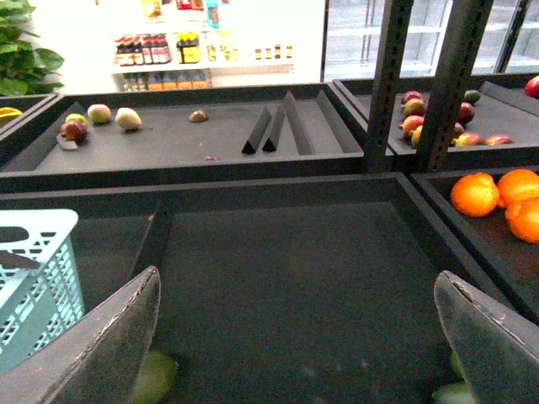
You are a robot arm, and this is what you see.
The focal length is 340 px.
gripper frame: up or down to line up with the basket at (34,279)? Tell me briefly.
You'd move down.

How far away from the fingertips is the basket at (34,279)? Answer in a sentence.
The gap from the gripper tips to the basket at (34,279) is around 39.8 centimeters.

